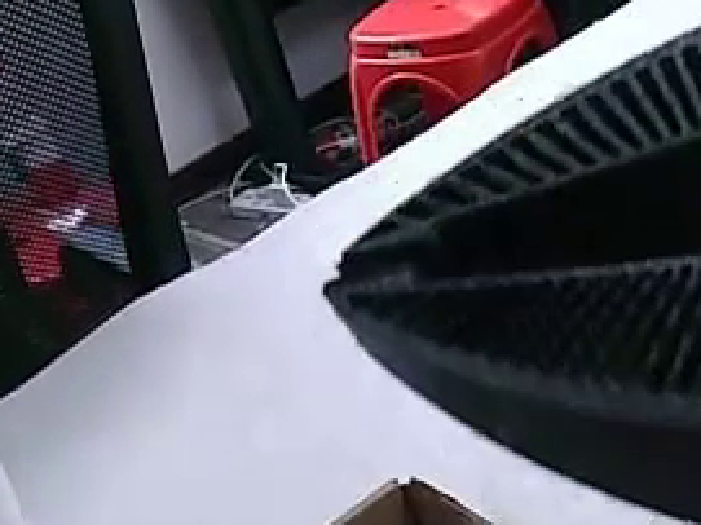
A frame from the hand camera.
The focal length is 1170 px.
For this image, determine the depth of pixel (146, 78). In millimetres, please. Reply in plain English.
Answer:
Approximately 642 mm.
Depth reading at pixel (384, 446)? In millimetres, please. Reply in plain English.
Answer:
The depth is 416 mm.
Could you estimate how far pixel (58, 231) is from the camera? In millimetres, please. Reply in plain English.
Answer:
664 mm or so.
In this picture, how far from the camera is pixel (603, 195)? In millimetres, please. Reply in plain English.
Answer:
Depth: 154 mm.
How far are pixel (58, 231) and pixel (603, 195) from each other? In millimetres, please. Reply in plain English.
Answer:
It comes to 546 mm.
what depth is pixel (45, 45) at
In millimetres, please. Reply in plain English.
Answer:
The camera is 606 mm from pixel (45, 45).
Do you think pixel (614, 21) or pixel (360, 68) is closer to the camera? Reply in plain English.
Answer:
Pretty sure it's pixel (614, 21).
